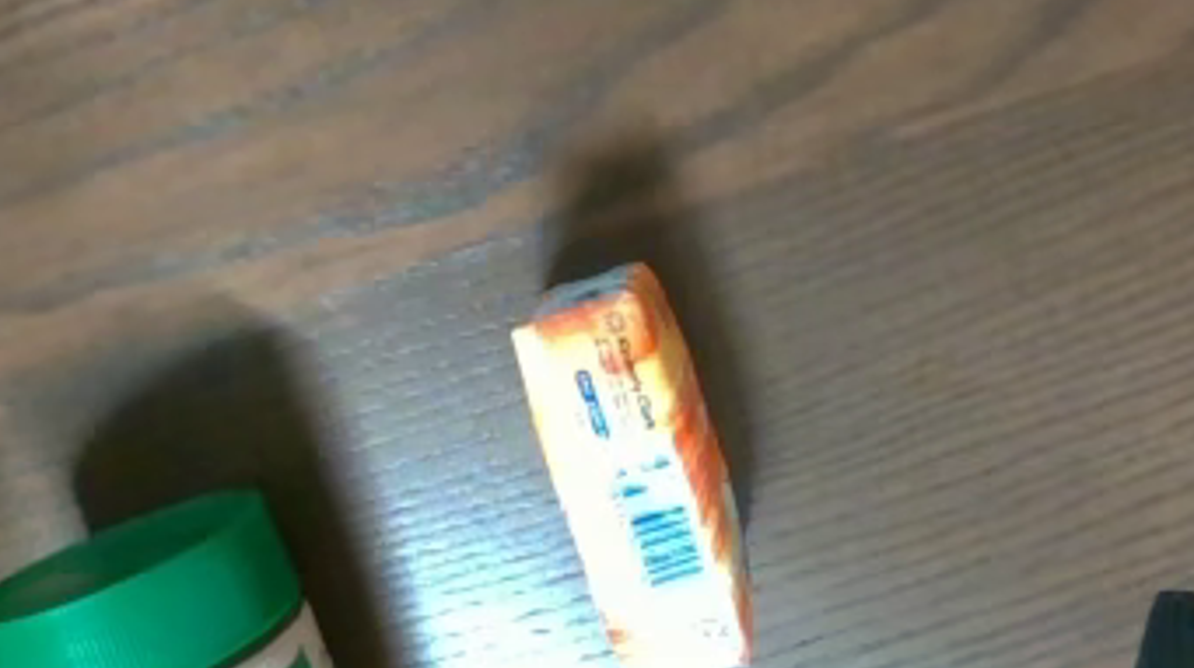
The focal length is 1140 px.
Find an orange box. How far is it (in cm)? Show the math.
Location: (639, 470)
Endpoints: (562, 506), (718, 454)
Size in pixels = sqrt((718 - 562)^2 + (506 - 454)^2) = 164 px
Actual size ≈ 3.1 cm
Distance from the camera = focal length * actual size / size in pixels = 1140 * 3.1 / 164 = 21.5 cm
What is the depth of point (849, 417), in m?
0.256
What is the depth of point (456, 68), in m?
0.252
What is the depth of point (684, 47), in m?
0.249
